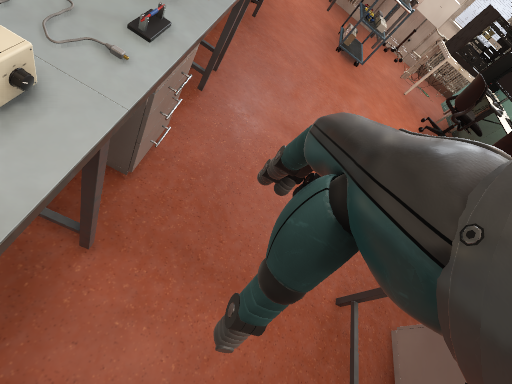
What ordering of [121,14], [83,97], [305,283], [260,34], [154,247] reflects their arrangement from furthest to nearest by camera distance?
1. [260,34]
2. [154,247]
3. [121,14]
4. [83,97]
5. [305,283]

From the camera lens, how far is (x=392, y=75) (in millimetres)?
4563

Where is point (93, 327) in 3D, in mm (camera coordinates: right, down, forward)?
(-615, 513, 1020)

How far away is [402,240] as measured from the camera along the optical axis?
59 mm

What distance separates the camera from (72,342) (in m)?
0.971

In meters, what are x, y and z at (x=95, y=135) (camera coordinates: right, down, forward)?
(-0.283, -0.100, 0.475)

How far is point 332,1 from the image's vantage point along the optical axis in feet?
14.305

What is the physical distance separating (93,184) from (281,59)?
260.0 cm

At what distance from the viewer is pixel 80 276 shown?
1075mm

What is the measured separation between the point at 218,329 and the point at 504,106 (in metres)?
5.596

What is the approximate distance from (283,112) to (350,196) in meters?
2.399

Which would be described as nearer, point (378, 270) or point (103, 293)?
point (378, 270)

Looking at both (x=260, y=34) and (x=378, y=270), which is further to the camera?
(x=260, y=34)

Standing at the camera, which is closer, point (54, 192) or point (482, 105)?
point (54, 192)

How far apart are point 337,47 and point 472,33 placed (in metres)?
1.855

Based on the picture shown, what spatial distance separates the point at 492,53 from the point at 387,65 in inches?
55.12

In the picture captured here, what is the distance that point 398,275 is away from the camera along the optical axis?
6.3 centimetres

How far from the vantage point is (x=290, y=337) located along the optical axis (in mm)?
1398

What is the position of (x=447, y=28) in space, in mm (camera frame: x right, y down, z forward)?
(3455, -2950, 4863)

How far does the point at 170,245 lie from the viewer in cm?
131.3

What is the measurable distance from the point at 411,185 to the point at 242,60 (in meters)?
2.654

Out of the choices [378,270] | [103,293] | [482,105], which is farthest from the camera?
[482,105]

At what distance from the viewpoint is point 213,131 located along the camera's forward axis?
182.7 centimetres
